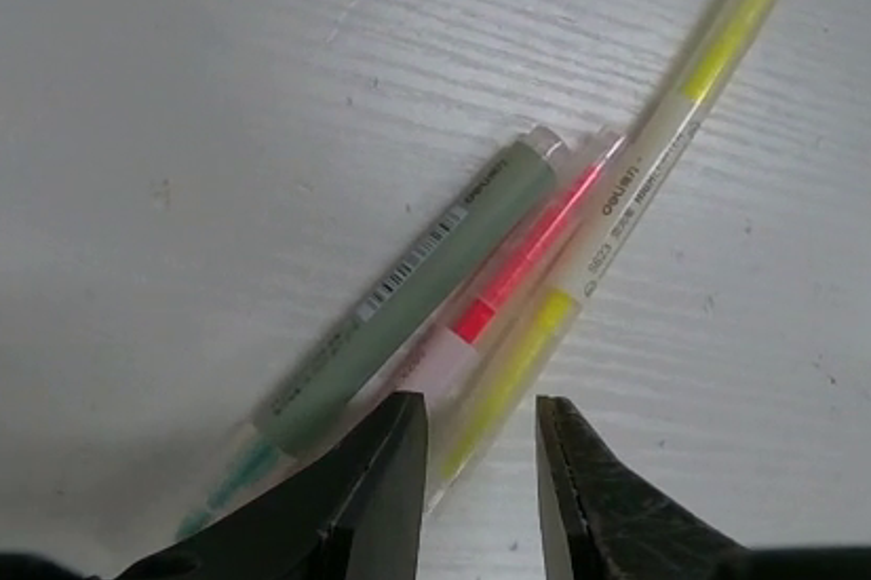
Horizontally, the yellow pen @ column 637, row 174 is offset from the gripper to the right.
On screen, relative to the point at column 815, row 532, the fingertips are higher.
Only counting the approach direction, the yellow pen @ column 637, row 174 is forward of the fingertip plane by 2.2 inches.
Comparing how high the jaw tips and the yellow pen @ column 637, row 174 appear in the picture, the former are lower.
